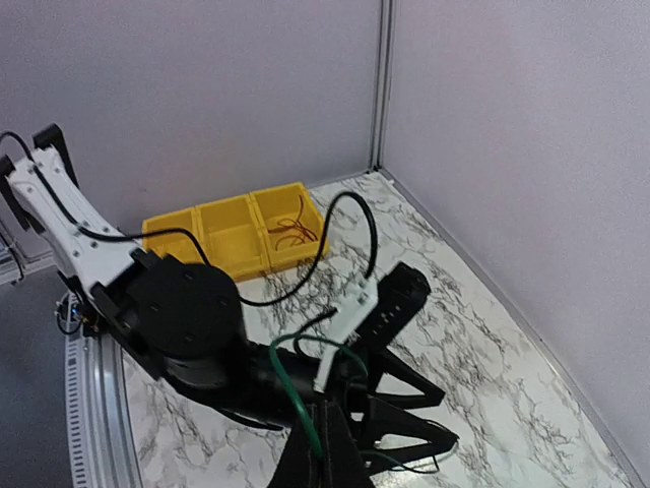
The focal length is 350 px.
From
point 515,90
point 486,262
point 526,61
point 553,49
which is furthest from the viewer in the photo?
point 486,262

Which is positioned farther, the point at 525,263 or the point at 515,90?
the point at 525,263

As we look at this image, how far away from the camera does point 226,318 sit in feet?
0.570

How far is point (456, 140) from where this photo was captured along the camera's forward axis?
0.666 metres

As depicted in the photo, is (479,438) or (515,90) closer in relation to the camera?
(479,438)

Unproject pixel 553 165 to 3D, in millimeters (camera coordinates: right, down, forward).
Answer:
(376, -121, 462)

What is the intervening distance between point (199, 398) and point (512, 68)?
24.42 inches

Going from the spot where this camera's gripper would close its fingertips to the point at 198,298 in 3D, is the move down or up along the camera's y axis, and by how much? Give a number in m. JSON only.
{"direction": "up", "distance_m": 0.021}

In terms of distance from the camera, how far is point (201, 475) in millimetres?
409

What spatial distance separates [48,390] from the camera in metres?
0.476

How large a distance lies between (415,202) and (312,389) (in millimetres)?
706

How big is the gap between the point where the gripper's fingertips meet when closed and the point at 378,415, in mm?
114

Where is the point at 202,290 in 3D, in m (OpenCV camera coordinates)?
(-0.062, 0.027, 0.183)

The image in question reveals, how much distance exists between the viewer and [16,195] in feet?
0.866

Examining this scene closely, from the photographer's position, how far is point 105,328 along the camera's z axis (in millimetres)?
584

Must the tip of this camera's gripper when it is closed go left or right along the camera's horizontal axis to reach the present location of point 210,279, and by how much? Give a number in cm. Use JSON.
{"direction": "left", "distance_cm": 6.0}

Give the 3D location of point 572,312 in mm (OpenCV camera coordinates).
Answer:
(440, 123, 484)

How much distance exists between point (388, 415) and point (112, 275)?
22.8 cm

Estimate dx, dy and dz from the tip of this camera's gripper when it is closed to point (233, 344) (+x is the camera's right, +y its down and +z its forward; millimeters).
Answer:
(-44, 1, 78)

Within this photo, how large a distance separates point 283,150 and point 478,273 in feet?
1.807

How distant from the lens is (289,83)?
754mm

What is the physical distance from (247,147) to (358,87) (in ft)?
1.042

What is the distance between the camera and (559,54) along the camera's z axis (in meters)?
0.379

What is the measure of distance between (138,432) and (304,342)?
319 millimetres

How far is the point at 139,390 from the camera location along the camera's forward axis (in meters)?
0.500

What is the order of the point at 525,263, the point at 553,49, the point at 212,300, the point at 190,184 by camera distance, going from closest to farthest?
the point at 212,300, the point at 553,49, the point at 525,263, the point at 190,184

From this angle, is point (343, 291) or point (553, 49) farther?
point (343, 291)
